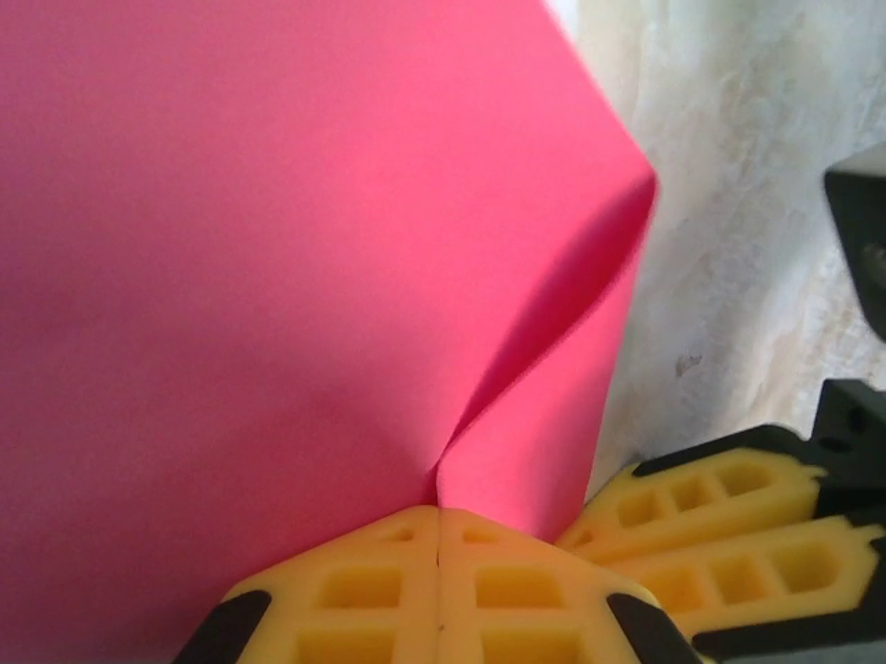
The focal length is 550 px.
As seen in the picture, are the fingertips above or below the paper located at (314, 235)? below
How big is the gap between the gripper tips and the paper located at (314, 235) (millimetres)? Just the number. 57
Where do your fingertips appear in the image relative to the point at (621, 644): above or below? above
